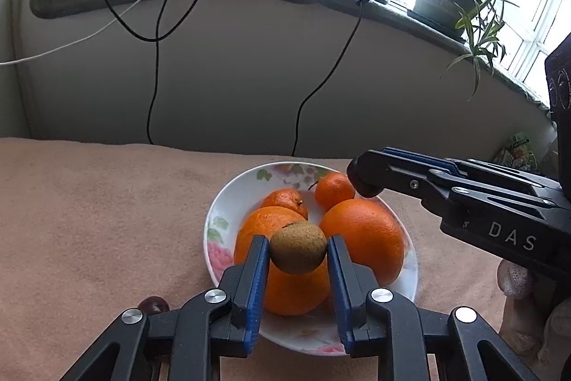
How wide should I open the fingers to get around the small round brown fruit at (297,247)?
approx. 0.9 in
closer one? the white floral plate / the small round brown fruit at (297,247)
the small round brown fruit
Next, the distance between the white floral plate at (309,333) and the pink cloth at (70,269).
approx. 7.2 in
